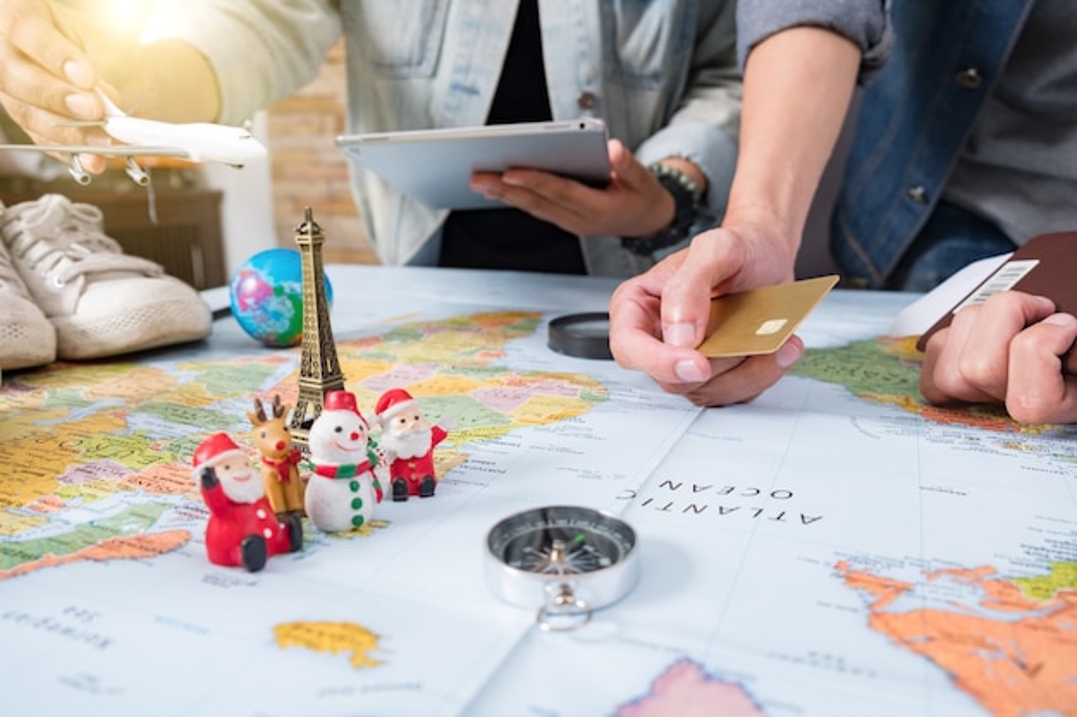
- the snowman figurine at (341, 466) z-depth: 514 mm.
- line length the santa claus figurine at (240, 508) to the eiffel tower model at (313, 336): 118 mm.
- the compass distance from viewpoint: 487 mm.
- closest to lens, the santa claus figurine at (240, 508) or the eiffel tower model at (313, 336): The santa claus figurine.
